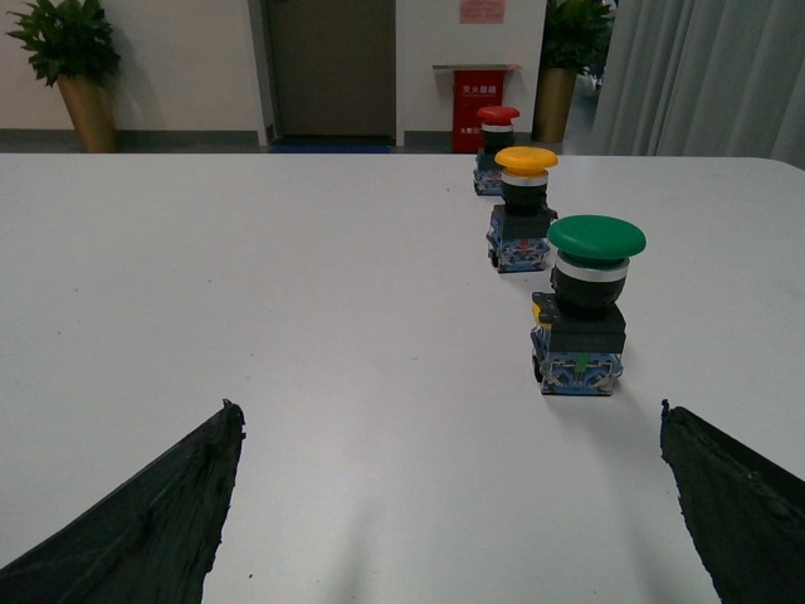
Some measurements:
**Question:** Where is the yellow button at (x=526, y=188) left-right relative to the gripper fingers, and how far? Roughly is fine.
**Answer:** 0.07 meters right

**Question:** Is the gripper lined up with the green button at (x=589, y=298) to within 0.03 meters?
**Answer:** no

**Question:** How far in front of the tool tip does the green button at (x=589, y=298) sit along the gripper's axis, ignoring sideways offset? Roughly is fine.
**Answer:** about 0.11 meters

